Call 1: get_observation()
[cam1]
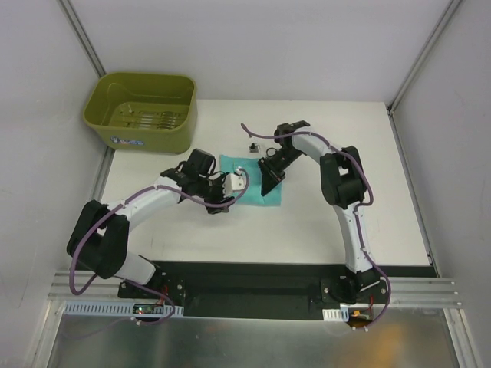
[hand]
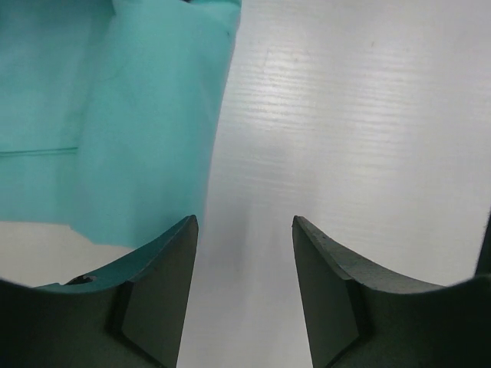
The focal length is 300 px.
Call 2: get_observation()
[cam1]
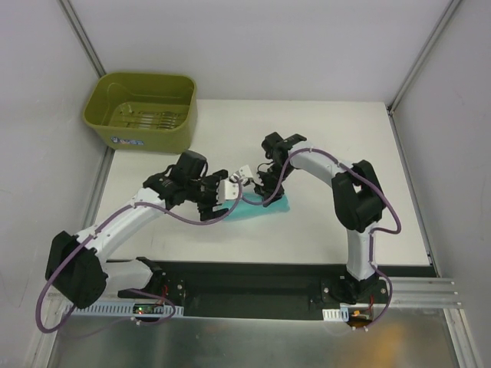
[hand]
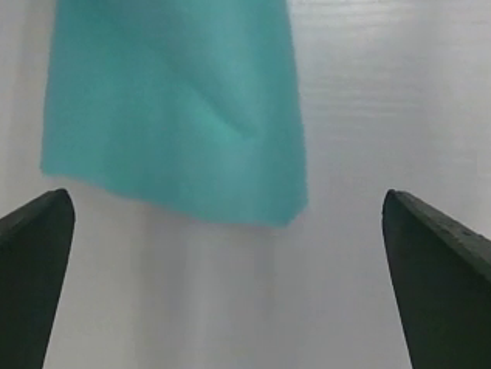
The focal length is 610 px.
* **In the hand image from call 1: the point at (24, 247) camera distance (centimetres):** 22
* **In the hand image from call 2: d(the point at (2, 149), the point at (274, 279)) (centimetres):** 14
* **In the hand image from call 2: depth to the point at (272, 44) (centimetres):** 24
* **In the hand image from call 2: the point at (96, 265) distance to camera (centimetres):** 29
